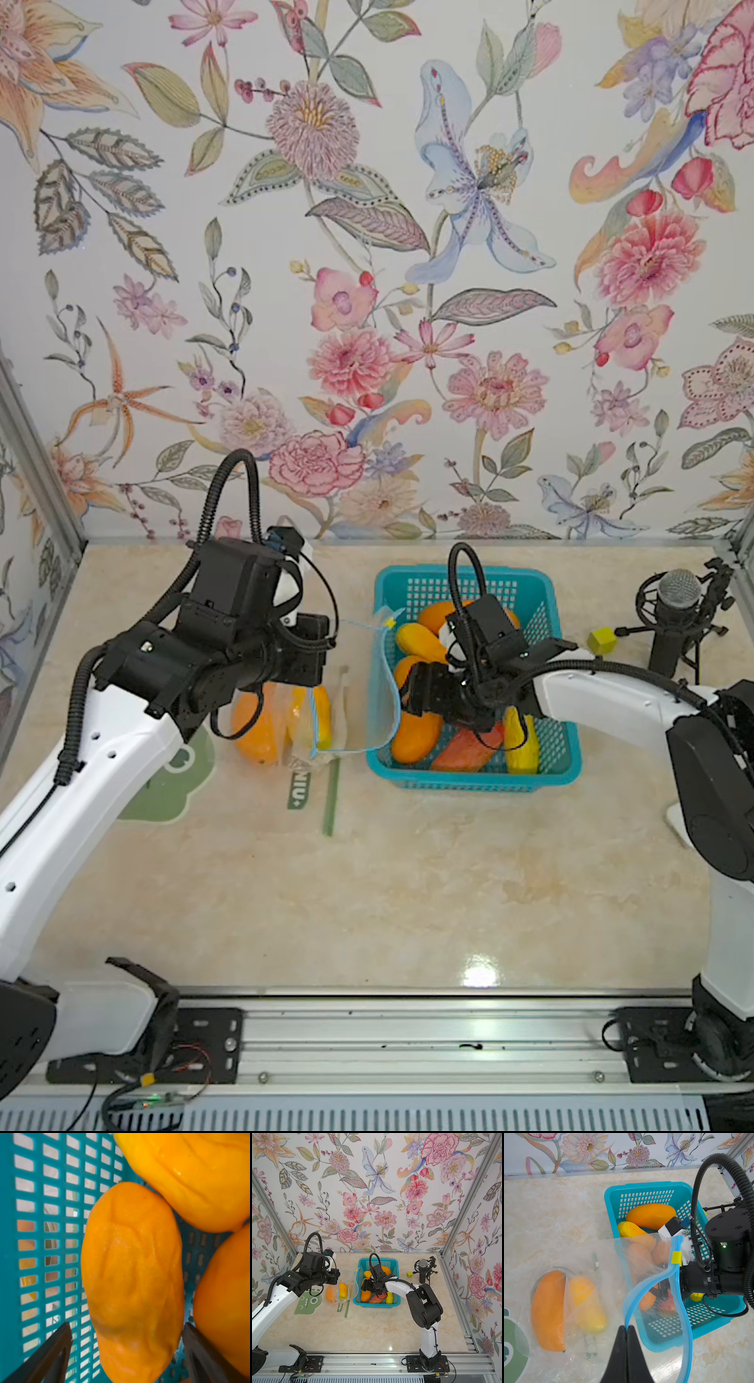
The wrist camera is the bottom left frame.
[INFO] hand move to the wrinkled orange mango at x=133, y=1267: 0.001 m right; 0.049 m up; 0.000 m back
